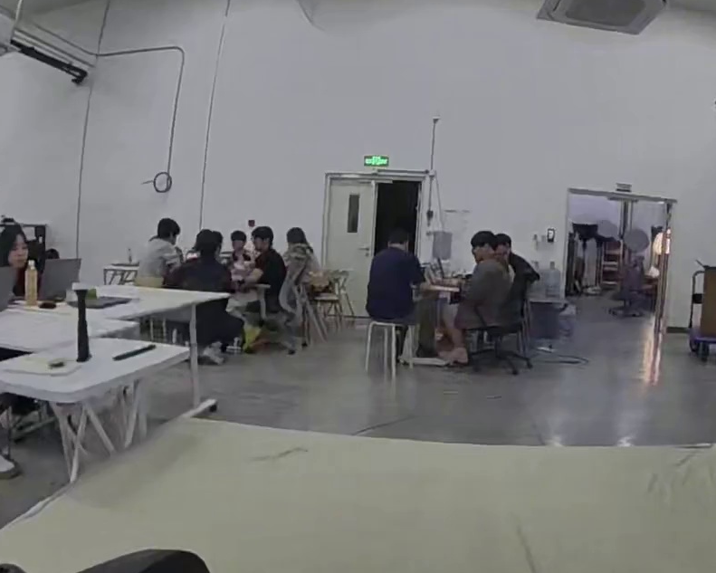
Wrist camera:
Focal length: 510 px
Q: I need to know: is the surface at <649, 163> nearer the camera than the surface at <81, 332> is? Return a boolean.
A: False
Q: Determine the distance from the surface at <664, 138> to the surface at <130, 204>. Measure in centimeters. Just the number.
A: 844
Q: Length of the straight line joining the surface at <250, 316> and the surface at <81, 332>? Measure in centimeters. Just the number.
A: 367
